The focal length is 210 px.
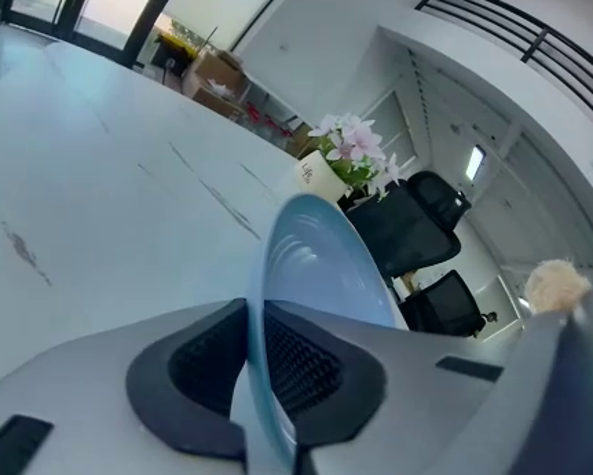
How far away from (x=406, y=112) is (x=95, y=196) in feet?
15.487

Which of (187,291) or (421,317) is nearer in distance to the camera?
(187,291)

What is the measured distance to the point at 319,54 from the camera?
1942 mm

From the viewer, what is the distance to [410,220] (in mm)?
973

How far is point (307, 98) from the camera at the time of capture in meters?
2.428

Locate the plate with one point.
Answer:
(310, 269)

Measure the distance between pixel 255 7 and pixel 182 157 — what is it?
2590 millimetres

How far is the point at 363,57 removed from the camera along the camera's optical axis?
7.214 ft

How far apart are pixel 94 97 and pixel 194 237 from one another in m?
0.201

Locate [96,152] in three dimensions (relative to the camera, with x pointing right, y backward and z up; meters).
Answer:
(-0.165, -0.113, 0.066)

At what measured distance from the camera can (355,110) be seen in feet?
9.841

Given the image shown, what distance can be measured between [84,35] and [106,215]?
8.585 feet

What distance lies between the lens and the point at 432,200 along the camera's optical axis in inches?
37.36

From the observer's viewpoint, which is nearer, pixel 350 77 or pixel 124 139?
pixel 124 139

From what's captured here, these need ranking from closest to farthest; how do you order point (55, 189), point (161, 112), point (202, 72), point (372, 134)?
point (55, 189) → point (161, 112) → point (372, 134) → point (202, 72)

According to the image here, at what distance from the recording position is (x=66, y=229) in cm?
8.0

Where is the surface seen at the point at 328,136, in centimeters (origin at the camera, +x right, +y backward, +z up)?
(6.8, -38.0, 19.2)

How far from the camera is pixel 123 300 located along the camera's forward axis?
0.097 metres
